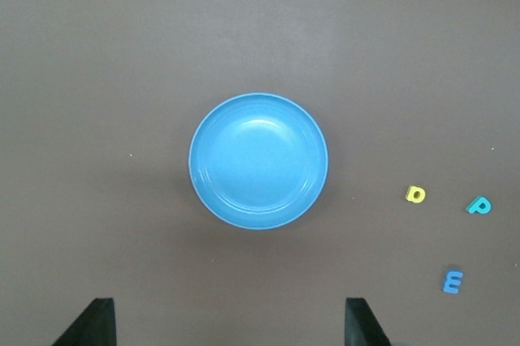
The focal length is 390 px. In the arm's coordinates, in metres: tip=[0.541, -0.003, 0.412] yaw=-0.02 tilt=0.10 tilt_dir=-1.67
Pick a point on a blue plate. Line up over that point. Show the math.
Blue plate: at (258, 162)
Spot straight below the gripper: (251, 149)
Offset right in the image ≈ 0.010 m
Offset up in the image ≈ -0.019 m
Image right, in the arm's axes = (cos(yaw), sin(yaw)) = (cos(-0.02), sin(-0.02)) = (1.000, -0.020)
Image up, in the arm's axes = (-sin(yaw), cos(yaw)) = (0.020, 1.000)
Move = offset right × image right + offset up × image up = 0.010 × (1.000, -0.020) + (-0.019) × (0.020, 1.000) = (0.010, -0.019) m
Target = tip + move = (0.541, -0.003) + (0.010, -0.019) = (0.551, -0.022) m
Length of the move = √(0.010² + (-0.019)²) = 0.021 m
Lined up before moving (within 0.02 m)? 0.021 ≥ 0.02, so no
